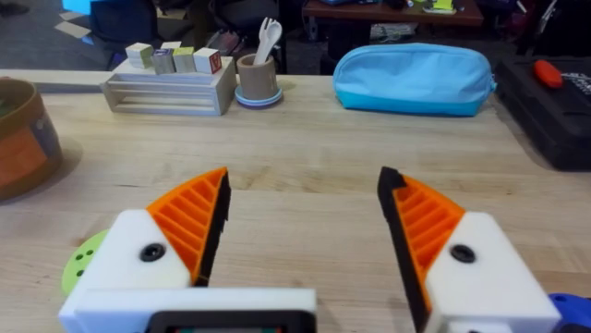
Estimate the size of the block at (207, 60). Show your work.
Physical span: about 3.9 cm
Edge pixels: (194, 60), (220, 60)
Span in pixels = 220 - 194 = 26 px
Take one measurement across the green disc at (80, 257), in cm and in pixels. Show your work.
Physical span: about 5.5 cm
Edge pixels: (62, 288), (95, 234)
Span in pixels = sqrt((95 - 62)^2 + (288 - 234)^2) = 63 px
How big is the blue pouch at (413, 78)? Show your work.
Physical span: about 23.9 cm
Edge pixels: (333, 76), (493, 81)
Span in pixels = sqrt((493 - 333)^2 + (81 - 76)^2) = 160 px
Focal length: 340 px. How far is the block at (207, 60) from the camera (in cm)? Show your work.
Distance from the camera = focal length * physical span / span in pixels = 340 * 3.9 / 26 = 51.0 cm
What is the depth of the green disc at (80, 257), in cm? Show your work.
Distance from the camera = focal length * physical span / span in pixels = 340 * 5.5 / 63 = 29.7 cm
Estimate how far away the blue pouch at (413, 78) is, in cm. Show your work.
Distance from the camera = focal length * physical span / span in pixels = 340 * 23.9 / 160 = 50.8 cm
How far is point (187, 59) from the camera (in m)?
0.525
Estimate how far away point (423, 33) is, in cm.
278.2
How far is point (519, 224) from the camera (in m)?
0.361
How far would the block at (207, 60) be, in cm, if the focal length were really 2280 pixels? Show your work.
Distance from the camera = focal length * physical span / span in pixels = 2280 * 3.9 / 26 = 342.0 cm
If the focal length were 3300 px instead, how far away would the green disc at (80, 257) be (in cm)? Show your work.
Distance from the camera = focal length * physical span / span in pixels = 3300 * 5.5 / 63 = 288.1 cm
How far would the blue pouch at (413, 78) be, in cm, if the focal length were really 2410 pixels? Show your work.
Distance from the camera = focal length * physical span / span in pixels = 2410 * 23.9 / 160 = 360.0 cm
